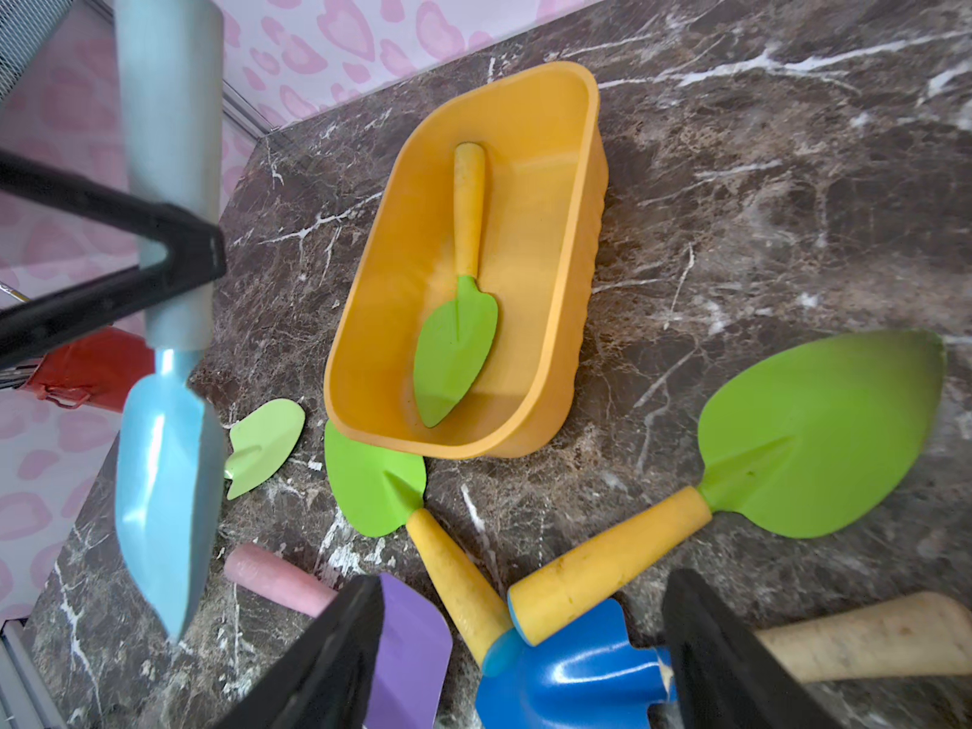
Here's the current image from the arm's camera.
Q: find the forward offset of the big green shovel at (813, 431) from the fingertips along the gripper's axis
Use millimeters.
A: 92 millimeters forward.
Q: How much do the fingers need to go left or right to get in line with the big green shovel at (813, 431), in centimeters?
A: 13.4 centimeters right to line up with the big green shovel at (813, 431).
